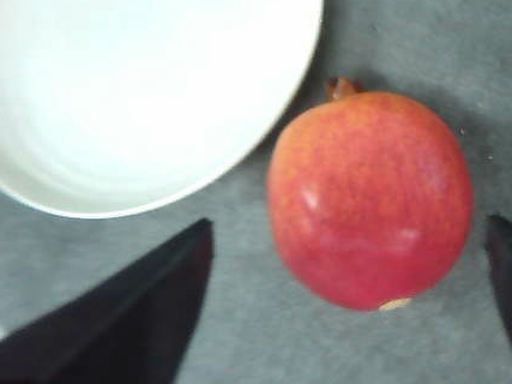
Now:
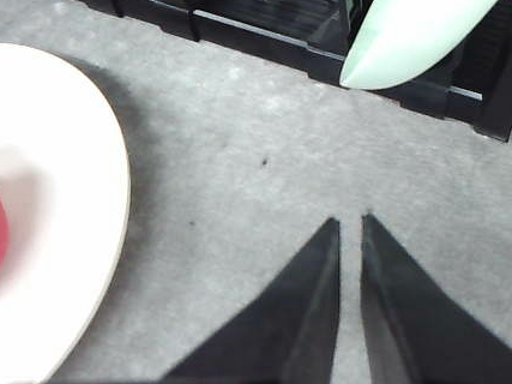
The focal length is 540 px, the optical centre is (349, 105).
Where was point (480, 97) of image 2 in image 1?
out of view
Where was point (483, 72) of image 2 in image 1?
out of view
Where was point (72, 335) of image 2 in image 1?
[276, 110]
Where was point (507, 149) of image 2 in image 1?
out of view
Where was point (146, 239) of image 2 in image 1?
[330, 39]
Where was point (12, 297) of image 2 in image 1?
[215, 79]
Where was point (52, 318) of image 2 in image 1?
[255, 96]
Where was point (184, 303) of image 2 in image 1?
hidden
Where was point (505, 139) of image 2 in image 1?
out of view
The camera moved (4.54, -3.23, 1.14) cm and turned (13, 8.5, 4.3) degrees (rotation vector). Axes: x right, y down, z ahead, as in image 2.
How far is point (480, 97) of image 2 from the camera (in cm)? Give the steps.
In image 1: out of view, so can't triangulate
Depth ~ 24.8 cm
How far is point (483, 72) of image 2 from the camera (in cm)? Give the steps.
In image 1: out of view, so can't triangulate
Depth ~ 25.4 cm
